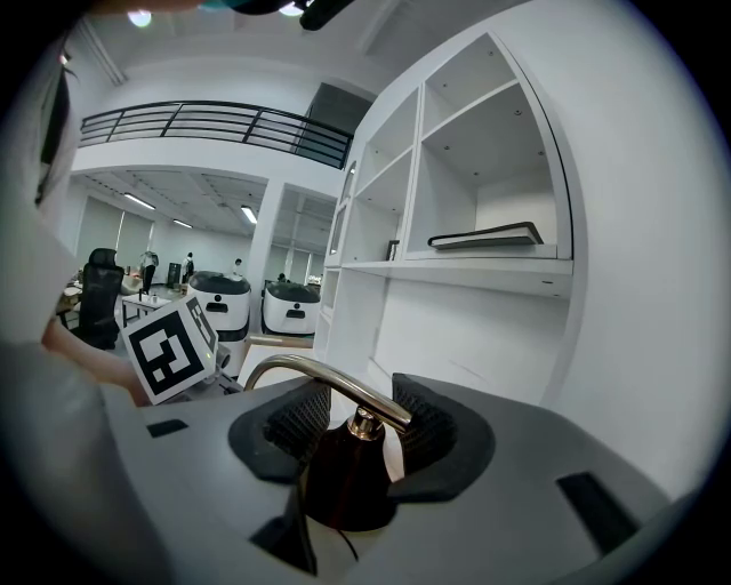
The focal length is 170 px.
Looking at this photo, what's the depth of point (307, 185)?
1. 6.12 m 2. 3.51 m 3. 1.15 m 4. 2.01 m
4. 2.01 m

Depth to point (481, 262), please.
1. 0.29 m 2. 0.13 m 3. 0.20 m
3. 0.20 m

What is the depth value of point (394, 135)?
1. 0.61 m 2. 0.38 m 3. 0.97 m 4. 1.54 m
1. 0.61 m

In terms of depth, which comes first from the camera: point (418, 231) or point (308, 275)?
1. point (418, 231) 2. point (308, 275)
1. point (418, 231)

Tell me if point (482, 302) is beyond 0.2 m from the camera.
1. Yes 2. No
1. Yes

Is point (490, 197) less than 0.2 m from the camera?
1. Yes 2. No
2. No

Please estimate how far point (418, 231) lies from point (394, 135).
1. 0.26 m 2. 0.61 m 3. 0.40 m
2. 0.61 m

